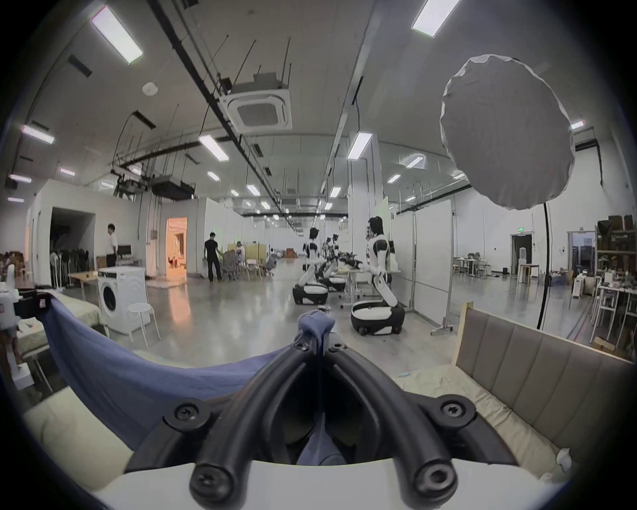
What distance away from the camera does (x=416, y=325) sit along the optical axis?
2.49 m

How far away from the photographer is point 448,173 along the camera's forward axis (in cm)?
683.4

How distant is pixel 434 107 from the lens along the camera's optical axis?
3.56m

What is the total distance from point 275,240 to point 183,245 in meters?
4.06

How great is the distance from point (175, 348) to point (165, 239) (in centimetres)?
664.5

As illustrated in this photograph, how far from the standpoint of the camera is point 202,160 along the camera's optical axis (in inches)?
264.18

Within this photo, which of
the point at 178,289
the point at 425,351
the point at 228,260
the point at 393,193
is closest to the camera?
the point at 425,351

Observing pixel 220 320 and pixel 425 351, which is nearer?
pixel 425 351

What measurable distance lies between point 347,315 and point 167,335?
2815 mm

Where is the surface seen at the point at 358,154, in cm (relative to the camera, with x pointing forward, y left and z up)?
(417.6, -99.5, 248.4)

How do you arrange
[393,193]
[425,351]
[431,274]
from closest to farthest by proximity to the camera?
[425,351], [431,274], [393,193]

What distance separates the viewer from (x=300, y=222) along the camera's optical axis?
8447 mm

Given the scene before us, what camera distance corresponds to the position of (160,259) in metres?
6.03

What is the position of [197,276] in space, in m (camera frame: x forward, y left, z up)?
(6.361, 4.674, -0.825)

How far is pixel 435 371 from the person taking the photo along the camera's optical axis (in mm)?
777

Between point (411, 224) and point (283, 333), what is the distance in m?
2.80

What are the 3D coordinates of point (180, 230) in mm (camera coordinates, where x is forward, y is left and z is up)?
(6537, 5776, 1028)

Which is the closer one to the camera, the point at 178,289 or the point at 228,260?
the point at 178,289

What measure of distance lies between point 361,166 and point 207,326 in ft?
20.76

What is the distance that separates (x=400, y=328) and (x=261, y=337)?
184.5 cm

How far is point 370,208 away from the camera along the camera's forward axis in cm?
603.6

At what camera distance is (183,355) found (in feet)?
4.95

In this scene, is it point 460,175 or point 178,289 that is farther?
point 460,175
